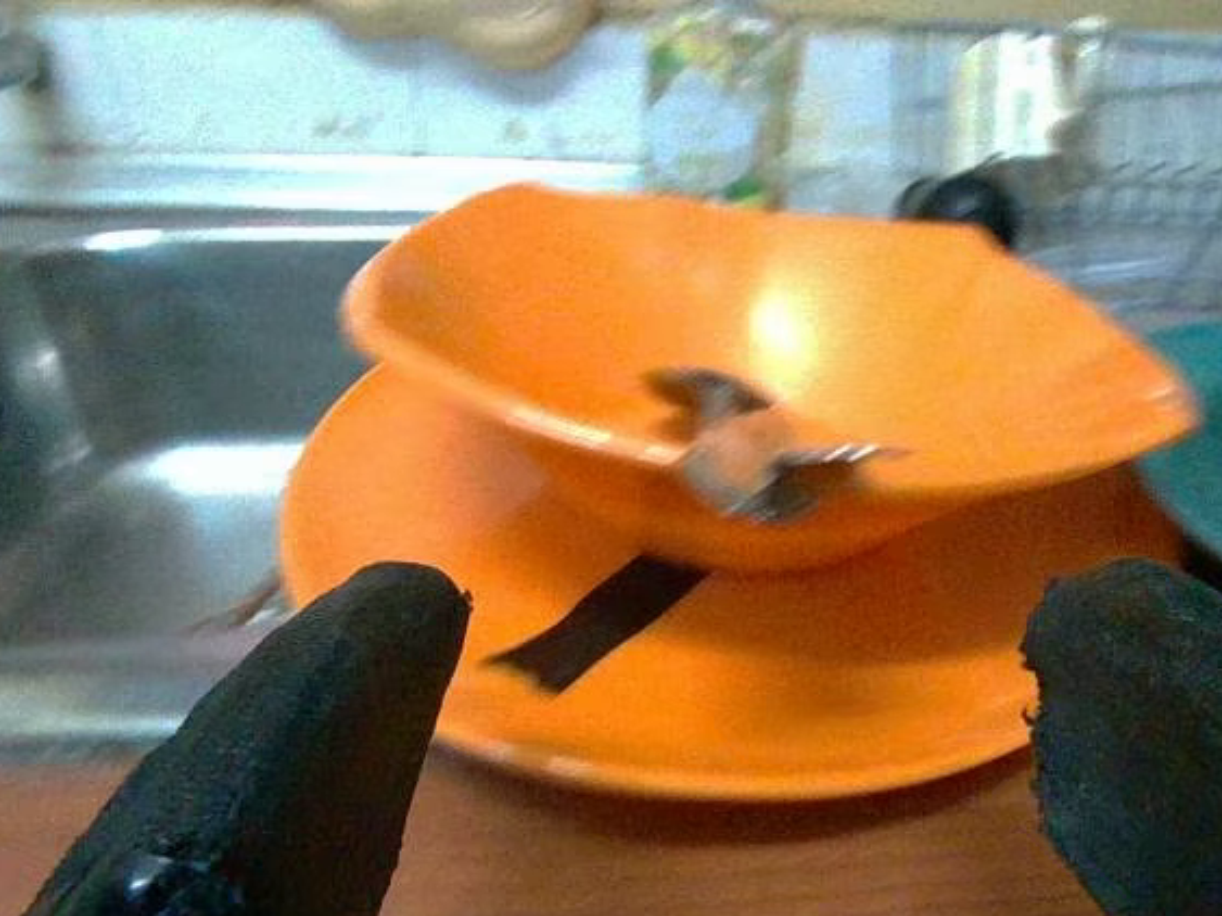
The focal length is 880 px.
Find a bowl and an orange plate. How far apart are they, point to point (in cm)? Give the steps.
Bowl: pixel (962, 324), depth ≈ 25.5 cm
Orange plate: pixel (864, 673), depth ≈ 18.1 cm
Gap in the image plane ≈ 9.9 cm
Depth gap = 25.5 - 18.1 = 7.4 cm
Distance = √(gap in the image plane² + depth gap²) = √(9.9² + 7.4²) = 12.4 cm
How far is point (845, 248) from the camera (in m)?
0.286
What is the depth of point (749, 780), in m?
0.140
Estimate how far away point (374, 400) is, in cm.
25.2
